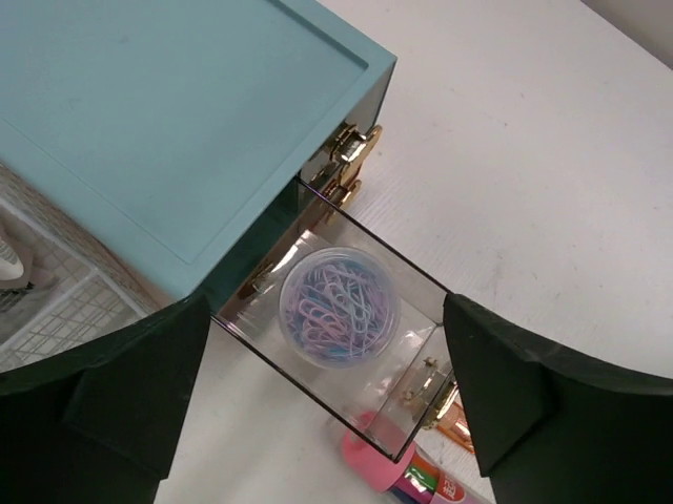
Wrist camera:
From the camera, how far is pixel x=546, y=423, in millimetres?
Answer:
74 millimetres
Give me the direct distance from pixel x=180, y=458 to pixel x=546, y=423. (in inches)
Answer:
11.3 inches
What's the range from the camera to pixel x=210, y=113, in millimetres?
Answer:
196 millimetres
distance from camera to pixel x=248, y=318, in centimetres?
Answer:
31.7 centimetres
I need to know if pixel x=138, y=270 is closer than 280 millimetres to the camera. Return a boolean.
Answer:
true
